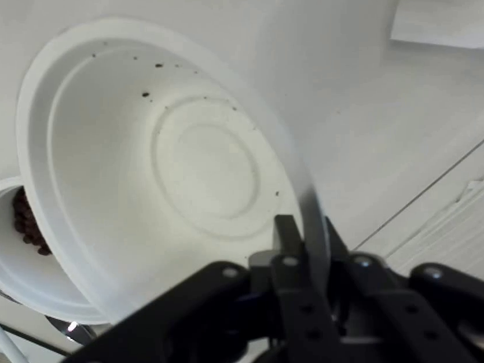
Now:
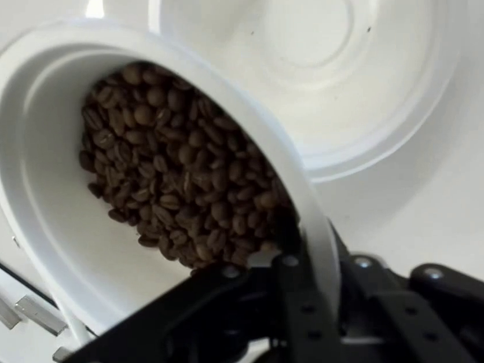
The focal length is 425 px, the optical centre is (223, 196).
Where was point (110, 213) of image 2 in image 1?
[36, 251]
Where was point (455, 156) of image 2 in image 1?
[313, 164]
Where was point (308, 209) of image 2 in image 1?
moved
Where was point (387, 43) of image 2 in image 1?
[258, 79]
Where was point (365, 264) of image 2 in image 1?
on the gripper
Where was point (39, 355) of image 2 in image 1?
out of view
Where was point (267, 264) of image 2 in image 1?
on the gripper
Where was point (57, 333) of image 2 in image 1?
out of view
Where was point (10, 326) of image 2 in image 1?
out of view
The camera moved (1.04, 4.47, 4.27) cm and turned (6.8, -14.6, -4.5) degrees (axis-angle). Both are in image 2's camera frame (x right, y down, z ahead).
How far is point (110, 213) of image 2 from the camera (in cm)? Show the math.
In image 1: (36, 251)
Lens distortion: small
Corrected for the turn = (36, 251) rotated by (-6.8, 14.6, 4.5) degrees = (147, 287)
Disparity in y = 287 - 213 = 74 px
Pixels from centre = 287 - 196 = 91 px
Depth = (focal length * move down - pixels from centre * move ahead) / disparity = (425 * 4.47 - 91 * 4.27) / 74 = (1899.75 - 388.57) / 74 = 1511.18 / 74 = 20.4 cm
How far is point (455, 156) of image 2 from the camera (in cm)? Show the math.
In image 1: (313, 164)
Lens distortion: small
Corrected for the turn = (313, 164) rotated by (-6.8, 14.6, 4.5) degrees = (436, 226)
Disparity in y = 226 - 156 = 70 px
Pixels from centre = 226 - 196 = 30 px
Depth = (focal length * move down - pixels from centre * move ahead) / disparity = (425 * 4.47 - 30 * 4.27) / 70 = (1899.75 - 128.1) / 70 = 1771.65 / 70 = 25.3 cm
